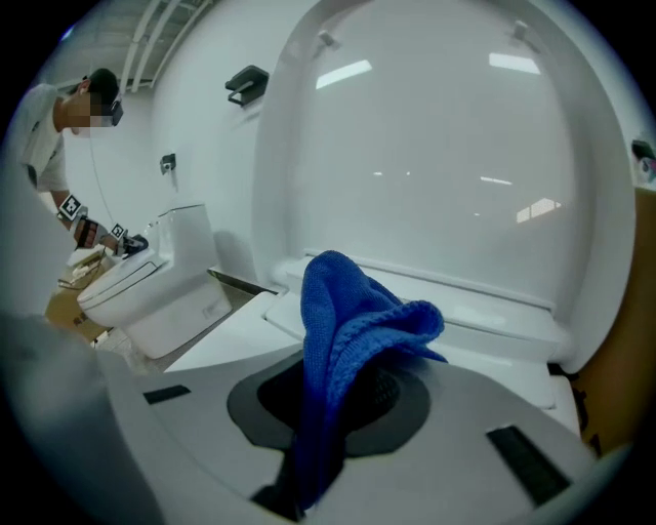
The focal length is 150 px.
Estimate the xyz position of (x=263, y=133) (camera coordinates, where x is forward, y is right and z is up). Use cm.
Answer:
(14.6, -8.2, 15.9)

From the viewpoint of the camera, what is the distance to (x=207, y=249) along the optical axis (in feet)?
2.132

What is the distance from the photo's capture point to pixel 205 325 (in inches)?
27.08

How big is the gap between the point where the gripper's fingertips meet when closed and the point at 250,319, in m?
0.103

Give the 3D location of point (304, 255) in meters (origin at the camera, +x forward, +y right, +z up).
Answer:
(0.209, -0.035, 0.011)

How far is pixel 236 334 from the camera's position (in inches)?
5.68

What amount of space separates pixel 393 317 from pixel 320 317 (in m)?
0.039

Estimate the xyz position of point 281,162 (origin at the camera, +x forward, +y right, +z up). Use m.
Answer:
(0.179, -0.066, 0.136)

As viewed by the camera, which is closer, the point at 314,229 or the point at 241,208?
the point at 314,229

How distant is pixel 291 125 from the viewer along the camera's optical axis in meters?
0.165

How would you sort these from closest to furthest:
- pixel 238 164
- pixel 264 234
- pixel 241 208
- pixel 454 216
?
pixel 454 216, pixel 264 234, pixel 238 164, pixel 241 208

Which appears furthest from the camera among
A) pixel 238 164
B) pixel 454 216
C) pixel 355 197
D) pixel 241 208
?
pixel 241 208

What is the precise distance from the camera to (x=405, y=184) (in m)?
0.133

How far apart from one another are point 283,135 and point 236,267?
0.995 metres

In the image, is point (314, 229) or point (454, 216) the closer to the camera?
point (454, 216)

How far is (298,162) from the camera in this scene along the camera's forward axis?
0.181 metres

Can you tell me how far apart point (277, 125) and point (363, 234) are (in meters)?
0.181

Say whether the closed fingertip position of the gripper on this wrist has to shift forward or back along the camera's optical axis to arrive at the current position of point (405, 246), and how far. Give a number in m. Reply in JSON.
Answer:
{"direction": "forward", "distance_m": 0.040}

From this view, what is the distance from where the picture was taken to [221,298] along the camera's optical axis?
2.607 feet

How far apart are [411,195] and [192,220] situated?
846 mm

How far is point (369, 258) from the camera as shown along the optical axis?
168 millimetres

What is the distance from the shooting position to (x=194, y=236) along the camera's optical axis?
1.893 ft

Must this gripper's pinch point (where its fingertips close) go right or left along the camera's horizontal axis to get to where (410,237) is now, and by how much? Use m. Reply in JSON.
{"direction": "right", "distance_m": 0.086}

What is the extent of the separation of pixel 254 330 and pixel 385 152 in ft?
0.766

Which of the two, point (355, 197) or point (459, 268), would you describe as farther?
point (355, 197)

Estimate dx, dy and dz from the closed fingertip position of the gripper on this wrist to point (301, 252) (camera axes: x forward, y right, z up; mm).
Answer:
(104, -33, 68)
